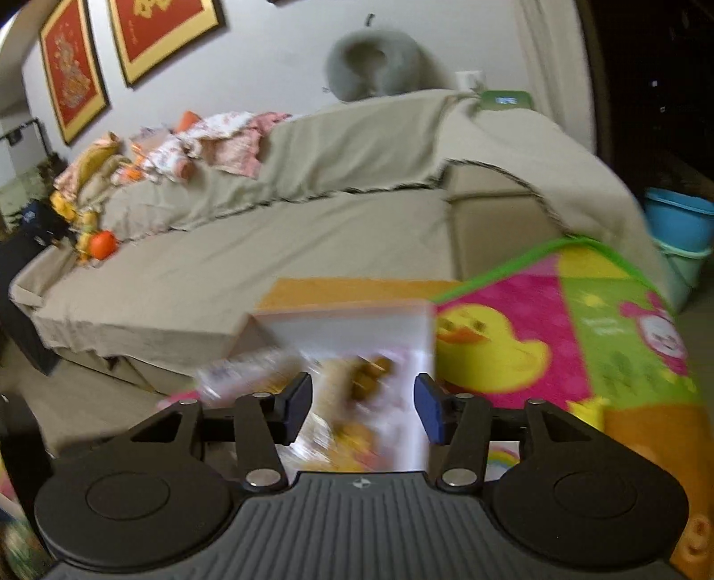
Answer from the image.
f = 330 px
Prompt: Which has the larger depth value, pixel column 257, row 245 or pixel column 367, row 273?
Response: Pixel column 257, row 245.

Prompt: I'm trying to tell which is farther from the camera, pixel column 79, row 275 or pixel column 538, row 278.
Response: Pixel column 79, row 275.

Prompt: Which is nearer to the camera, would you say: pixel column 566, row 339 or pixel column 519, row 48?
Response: Pixel column 566, row 339.

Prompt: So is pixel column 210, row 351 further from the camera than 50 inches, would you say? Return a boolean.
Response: False

